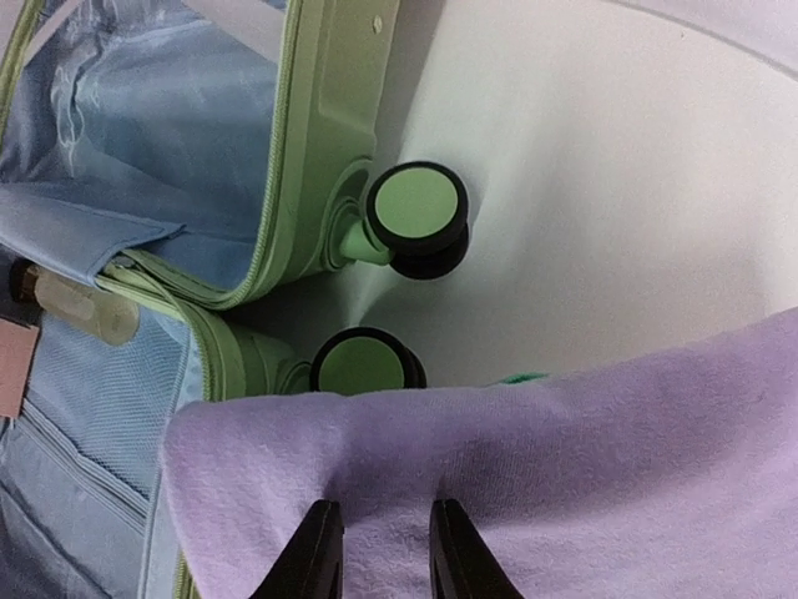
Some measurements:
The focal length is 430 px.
<question>Gripper's leading side when heading for the pale translucent bottle @ (104, 315), camera view: right or left?
(A) right (B) left</question>
<answer>B</answer>
<question>If the camera pans left, will the purple cloth @ (641, 477) drift toward the middle of the frame?
(A) yes (B) no</question>
<answer>B</answer>
